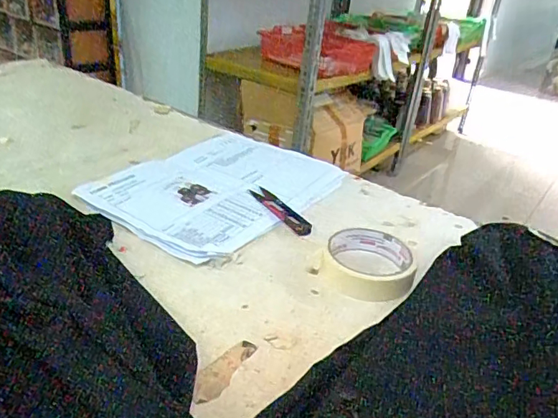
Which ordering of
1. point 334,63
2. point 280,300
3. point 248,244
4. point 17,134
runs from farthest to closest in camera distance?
point 334,63, point 17,134, point 248,244, point 280,300

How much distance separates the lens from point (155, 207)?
54.6 centimetres

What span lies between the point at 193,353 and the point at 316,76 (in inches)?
53.76

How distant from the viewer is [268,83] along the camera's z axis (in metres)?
1.606

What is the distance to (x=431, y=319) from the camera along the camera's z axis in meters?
0.406

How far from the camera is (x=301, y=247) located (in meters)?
0.510

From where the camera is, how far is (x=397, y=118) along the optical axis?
2432 millimetres

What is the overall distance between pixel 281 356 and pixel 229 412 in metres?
0.066

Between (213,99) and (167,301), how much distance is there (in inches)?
60.92

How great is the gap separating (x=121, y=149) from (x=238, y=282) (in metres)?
0.348

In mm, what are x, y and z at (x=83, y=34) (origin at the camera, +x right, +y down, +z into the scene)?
(-787, -704, 1988)

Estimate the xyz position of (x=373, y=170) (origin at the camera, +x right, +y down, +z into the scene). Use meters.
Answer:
(0.444, -0.183, 2.323)

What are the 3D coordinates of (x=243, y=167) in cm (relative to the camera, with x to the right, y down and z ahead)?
(-4.8, -5.6, 66.3)

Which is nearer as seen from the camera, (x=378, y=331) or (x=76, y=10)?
(x=378, y=331)

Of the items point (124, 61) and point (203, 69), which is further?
point (124, 61)

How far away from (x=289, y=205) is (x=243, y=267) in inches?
5.63

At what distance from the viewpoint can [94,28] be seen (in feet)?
6.516

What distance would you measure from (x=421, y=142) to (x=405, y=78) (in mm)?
595

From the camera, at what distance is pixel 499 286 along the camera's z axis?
42.1 centimetres

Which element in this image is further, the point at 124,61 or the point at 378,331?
the point at 124,61

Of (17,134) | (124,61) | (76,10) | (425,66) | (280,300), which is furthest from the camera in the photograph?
(425,66)

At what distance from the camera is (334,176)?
0.659 metres

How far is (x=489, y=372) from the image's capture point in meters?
0.362
